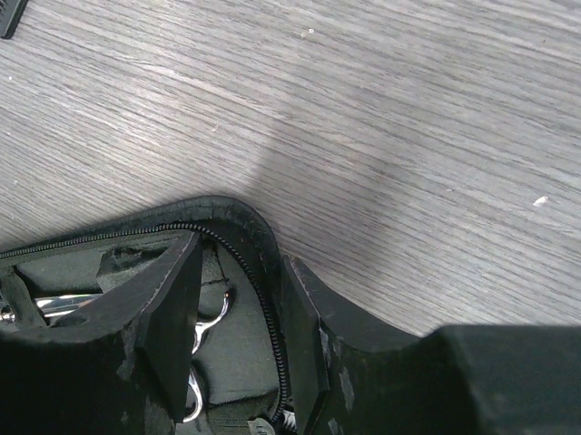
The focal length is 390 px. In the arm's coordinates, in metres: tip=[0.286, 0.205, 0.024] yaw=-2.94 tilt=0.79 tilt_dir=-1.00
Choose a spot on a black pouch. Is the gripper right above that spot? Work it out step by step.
Black pouch: at (79, 263)
Spot straight below the gripper: (237, 261)
Gap right in the image ≈ -0.081 m
Gap up in the image ≈ -0.010 m
Image right, in the arm's axes = (cos(yaw), sin(yaw)) = (cos(-2.94), sin(-2.94)) = (-0.980, -0.200)
Image up, in the arm's axes = (-sin(yaw), cos(yaw)) = (0.200, -0.980)
Move = gap right × image right + gap up × image up = -0.081 × (-0.980, -0.200) + (-0.010) × (0.200, -0.980) = (0.077, 0.026) m
New position = tip + move = (0.286, 0.205) + (0.077, 0.026) = (0.363, 0.231) m
Length of the move = √(0.077² + 0.026²) = 0.081 m
Lined up (within 0.02 m)? 0.081 ≥ 0.02, so no
